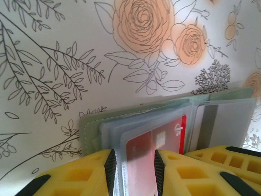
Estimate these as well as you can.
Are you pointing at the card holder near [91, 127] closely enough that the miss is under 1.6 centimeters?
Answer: No
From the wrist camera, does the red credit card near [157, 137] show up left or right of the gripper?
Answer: Right
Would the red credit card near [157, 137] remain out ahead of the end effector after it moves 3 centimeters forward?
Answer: No
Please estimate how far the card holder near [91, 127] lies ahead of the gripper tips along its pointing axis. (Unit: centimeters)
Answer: 0.7 centimeters
